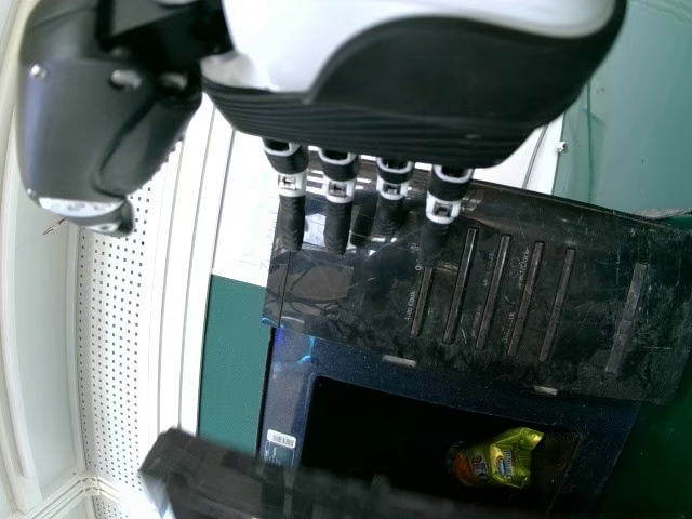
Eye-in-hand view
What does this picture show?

A black and white robotic hand hangs over a scuffed black panel of a dark appliance with an open cavity, where a shiny yellow-green packet is lying.

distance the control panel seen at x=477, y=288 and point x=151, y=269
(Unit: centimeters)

roughly 74.4 centimetres

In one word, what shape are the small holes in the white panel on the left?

Round

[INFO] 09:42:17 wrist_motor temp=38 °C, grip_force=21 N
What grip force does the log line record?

21 N

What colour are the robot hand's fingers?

The fingers are black with white sections.

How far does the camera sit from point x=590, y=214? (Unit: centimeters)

roughly 20.5 centimetres

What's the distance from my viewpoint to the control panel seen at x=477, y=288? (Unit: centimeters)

roughly 21.2 centimetres

